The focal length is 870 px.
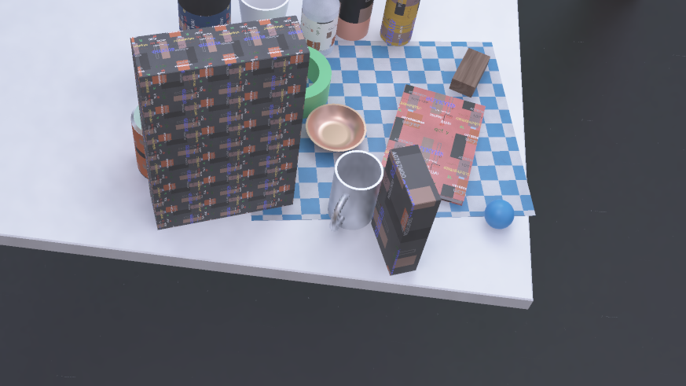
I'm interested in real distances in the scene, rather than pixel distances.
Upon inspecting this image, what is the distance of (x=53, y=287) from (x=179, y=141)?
3.075 feet

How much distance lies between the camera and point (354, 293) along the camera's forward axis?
1923mm

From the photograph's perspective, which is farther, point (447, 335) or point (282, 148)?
point (447, 335)

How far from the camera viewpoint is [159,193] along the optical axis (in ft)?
3.714

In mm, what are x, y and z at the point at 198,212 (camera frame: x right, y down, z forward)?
(-198, 27, 1195)

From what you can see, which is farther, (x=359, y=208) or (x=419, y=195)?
(x=359, y=208)

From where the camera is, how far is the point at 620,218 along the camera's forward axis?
2.119 meters

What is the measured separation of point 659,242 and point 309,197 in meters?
1.162

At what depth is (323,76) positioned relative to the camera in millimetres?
1330

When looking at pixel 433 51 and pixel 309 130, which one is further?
pixel 433 51

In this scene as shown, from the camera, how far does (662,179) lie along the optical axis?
2202 mm

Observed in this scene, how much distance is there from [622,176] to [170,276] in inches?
44.83

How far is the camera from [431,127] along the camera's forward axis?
4.407 ft

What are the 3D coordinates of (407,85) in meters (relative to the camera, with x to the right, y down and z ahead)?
(0.102, -0.171, 1.387)

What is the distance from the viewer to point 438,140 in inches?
52.40

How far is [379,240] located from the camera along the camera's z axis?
121.9 cm

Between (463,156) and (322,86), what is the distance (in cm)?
23.7
